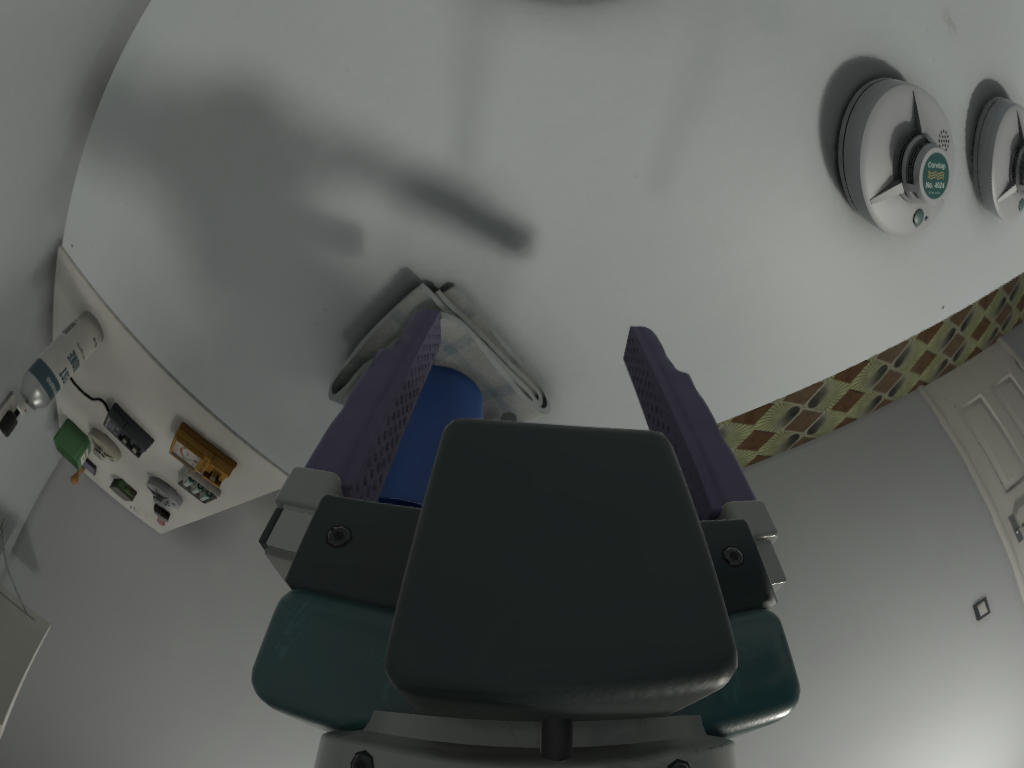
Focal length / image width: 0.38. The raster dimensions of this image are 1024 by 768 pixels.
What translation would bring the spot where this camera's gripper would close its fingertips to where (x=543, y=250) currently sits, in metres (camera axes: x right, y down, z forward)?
(0.007, -0.051, 0.037)

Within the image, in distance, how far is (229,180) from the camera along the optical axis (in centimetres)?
17.3

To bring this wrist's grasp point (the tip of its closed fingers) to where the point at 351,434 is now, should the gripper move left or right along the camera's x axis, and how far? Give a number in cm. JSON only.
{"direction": "left", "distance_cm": 5.0}

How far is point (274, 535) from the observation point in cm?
6.3

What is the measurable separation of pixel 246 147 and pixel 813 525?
7.144 ft

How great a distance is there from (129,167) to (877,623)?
2292 millimetres

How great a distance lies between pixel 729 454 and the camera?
0.094 m

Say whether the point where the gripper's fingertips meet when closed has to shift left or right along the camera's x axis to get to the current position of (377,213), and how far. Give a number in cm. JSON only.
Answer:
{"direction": "left", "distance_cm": 8.4}

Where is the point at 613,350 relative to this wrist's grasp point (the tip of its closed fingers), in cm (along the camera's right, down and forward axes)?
(5.6, 0.0, 8.0)

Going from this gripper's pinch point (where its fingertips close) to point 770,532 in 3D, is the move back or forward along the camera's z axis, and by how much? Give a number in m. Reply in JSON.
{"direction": "back", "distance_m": 0.097}

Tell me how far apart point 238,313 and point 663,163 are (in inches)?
11.71

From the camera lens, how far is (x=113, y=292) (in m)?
0.225

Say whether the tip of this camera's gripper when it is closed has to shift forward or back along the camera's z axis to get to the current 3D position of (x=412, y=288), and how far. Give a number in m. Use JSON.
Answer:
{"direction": "forward", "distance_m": 0.058}

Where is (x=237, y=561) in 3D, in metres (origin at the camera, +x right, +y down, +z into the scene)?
(-1.122, 0.726, 1.211)

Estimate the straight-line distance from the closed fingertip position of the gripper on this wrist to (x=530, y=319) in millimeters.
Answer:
71

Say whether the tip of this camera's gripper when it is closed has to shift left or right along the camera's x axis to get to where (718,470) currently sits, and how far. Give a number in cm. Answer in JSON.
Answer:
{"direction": "right", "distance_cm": 4.3}

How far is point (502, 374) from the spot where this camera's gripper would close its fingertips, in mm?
71

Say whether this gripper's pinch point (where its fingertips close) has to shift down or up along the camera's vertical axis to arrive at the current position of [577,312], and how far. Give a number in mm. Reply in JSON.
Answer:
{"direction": "up", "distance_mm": 21}

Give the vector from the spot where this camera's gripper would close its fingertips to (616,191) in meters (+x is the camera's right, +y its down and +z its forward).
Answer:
(0.043, -0.077, 0.011)

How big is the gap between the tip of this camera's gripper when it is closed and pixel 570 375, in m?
0.103
